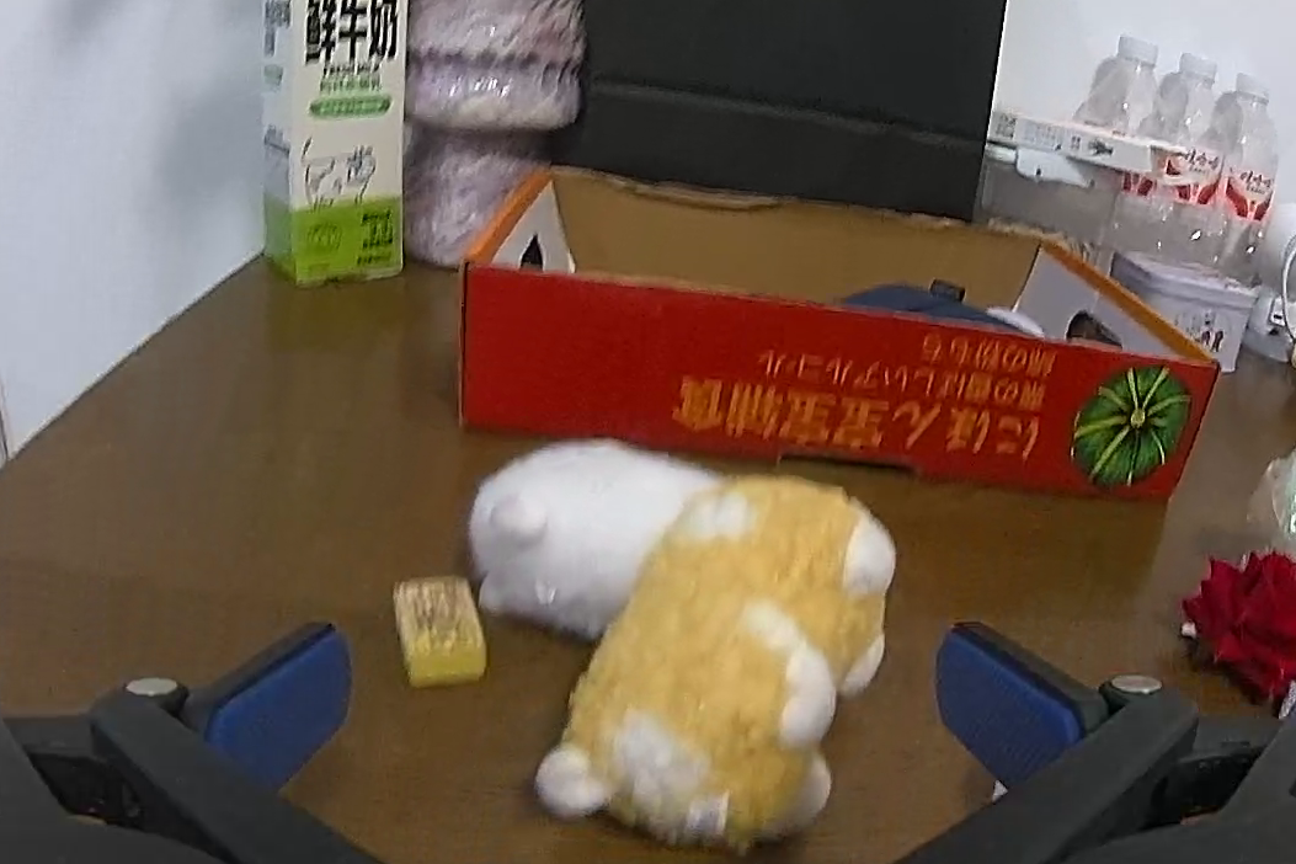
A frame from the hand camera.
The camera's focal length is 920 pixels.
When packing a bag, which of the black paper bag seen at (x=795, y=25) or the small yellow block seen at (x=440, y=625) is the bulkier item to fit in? the black paper bag
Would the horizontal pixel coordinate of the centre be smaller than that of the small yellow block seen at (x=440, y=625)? no
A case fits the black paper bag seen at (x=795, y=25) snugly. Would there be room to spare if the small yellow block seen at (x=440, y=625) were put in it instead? yes
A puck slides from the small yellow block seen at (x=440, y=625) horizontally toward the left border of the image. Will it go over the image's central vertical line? no
